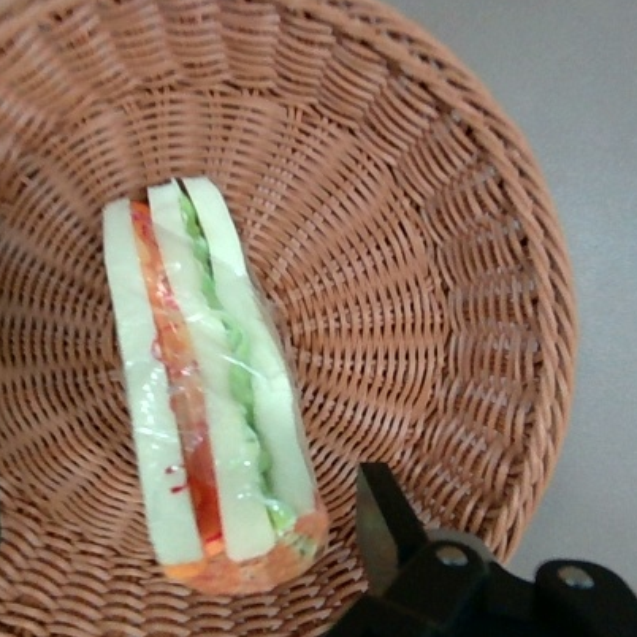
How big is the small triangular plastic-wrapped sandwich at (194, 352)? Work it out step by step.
Actual span ~ 14.6 cm
Endpoints: (154, 187), (254, 591)
Span in the image = sqrt((254 - 154)**2 + (591 - 187)**2) = 416 px
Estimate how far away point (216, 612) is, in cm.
26.7
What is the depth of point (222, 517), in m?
0.167
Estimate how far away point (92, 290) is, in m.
0.269
